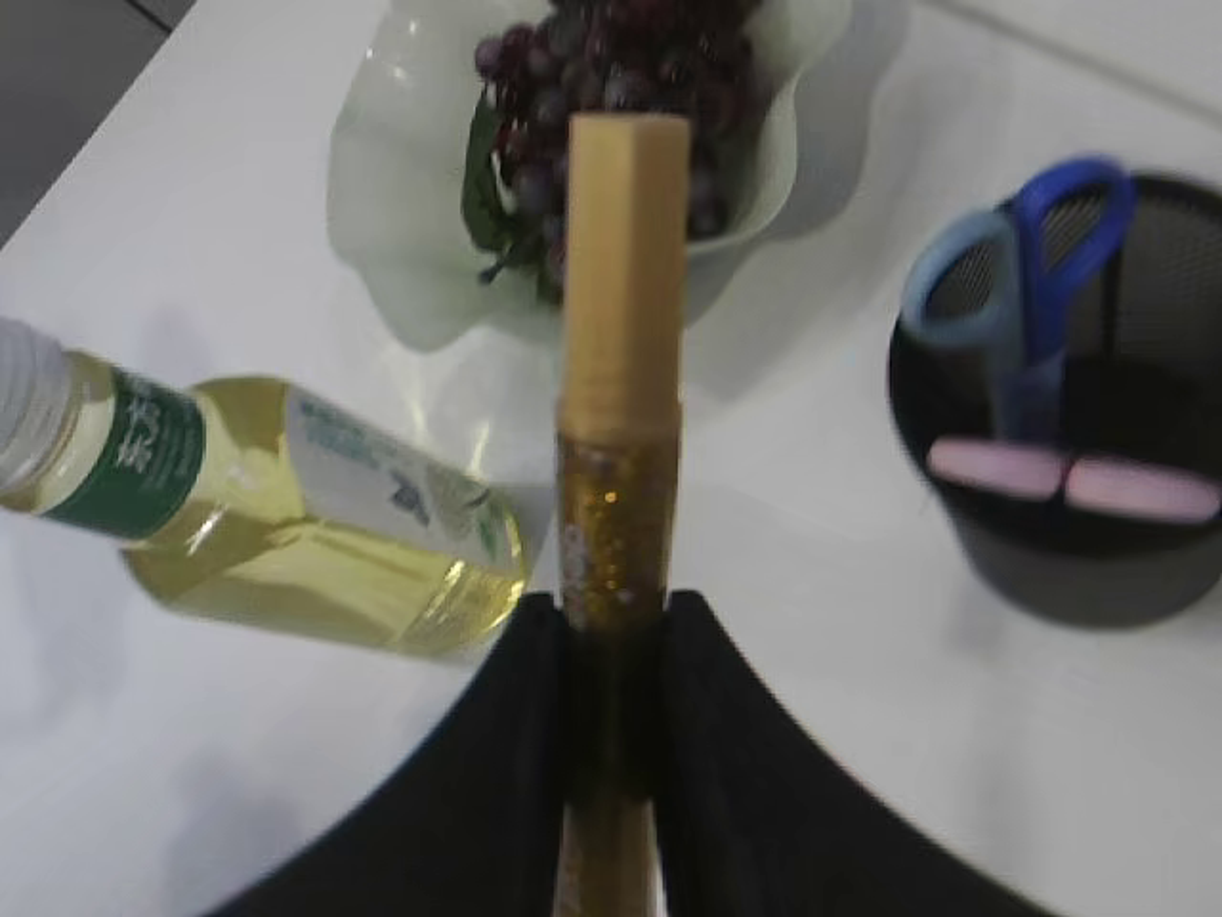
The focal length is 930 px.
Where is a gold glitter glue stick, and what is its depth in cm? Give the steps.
Position in the image: (621, 415)
Endpoints: (562, 515), (671, 518)
Span in the image = √((671 − 562)² + (518 − 515)²) = 109 px
Real span ≈ 1.2 cm
Distance = focal length × real span / span in the image = 930 × 1.2 / 109 = 10.2 cm
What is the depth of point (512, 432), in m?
0.383
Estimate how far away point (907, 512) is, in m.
0.304
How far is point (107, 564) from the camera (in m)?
0.469
